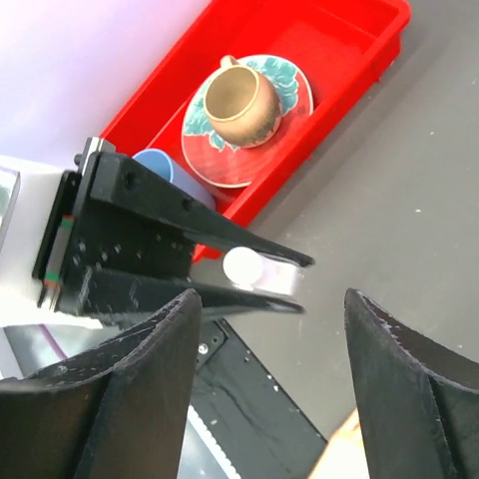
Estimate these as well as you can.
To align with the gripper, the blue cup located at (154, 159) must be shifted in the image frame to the right.
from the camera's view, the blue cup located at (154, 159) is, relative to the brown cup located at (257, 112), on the left.
